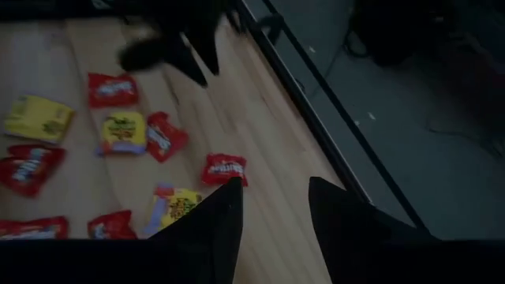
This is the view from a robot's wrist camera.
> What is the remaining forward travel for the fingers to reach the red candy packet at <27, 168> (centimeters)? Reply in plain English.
21.9 centimeters or so.
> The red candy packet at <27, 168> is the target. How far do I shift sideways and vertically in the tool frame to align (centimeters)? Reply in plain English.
The gripper should go 32.4 centimeters left and 9.9 centimeters down.
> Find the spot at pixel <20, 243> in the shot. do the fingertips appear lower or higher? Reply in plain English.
In the shot, the fingertips appear higher than the spot at pixel <20, 243>.
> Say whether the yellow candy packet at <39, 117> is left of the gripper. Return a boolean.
true
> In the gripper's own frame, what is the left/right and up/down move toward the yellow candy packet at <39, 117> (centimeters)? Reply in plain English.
Move 34.2 centimeters left and 4.4 centimeters down.
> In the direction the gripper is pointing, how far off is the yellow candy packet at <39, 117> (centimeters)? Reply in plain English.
That'd be 28.3 centimeters.
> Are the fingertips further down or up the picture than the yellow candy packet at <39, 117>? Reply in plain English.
In the picture, the fingertips appear further down.
